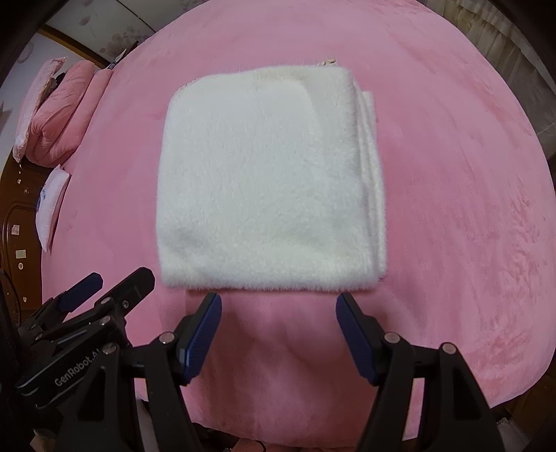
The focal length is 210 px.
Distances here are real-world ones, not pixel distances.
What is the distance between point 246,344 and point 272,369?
4.4cm

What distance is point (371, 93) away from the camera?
0.662ft

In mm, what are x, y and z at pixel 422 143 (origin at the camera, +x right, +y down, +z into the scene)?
(157, -103, 176)

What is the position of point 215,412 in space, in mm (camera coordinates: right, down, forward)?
(-99, 277, 244)

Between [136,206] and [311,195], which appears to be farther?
[136,206]

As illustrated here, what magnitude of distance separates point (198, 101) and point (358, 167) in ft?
0.809

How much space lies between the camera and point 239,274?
231mm

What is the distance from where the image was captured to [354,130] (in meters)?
0.196

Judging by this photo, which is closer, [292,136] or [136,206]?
[292,136]

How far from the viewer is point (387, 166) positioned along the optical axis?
7.53 inches

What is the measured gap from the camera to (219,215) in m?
0.230

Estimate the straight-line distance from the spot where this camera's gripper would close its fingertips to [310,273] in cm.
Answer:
8.4

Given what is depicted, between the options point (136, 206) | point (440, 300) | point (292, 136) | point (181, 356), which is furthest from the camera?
point (136, 206)

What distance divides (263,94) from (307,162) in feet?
0.403

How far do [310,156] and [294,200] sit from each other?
5.1cm

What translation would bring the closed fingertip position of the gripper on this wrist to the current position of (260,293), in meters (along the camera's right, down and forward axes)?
(-0.021, 0.026, 0.107)

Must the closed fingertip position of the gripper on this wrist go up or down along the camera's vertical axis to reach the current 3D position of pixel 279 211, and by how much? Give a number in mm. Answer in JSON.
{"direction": "up", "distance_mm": 65}

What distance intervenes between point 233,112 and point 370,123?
0.169 m

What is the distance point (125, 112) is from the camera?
449 millimetres

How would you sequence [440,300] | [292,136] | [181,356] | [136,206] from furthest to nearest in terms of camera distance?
[136,206] > [292,136] > [440,300] > [181,356]

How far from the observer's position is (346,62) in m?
0.223

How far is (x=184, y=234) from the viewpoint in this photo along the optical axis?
0.238m

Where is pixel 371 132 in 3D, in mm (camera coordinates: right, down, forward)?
(103, -116, 196)

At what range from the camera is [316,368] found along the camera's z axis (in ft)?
0.679

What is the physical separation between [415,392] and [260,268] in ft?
0.759

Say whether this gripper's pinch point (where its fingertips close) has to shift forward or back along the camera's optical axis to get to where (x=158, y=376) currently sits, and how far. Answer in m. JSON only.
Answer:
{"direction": "back", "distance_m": 0.075}

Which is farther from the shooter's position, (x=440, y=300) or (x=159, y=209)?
(x=159, y=209)
